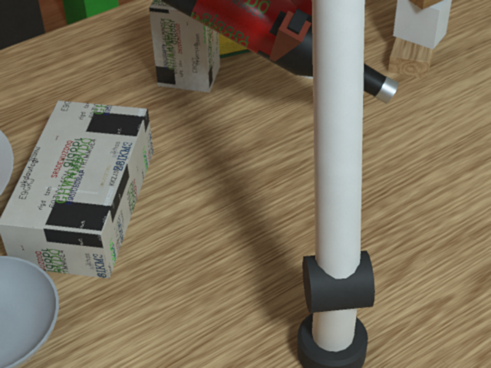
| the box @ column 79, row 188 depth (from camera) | 100 cm |
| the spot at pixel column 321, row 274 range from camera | 81 cm |
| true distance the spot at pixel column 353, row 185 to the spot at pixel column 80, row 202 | 35 cm |
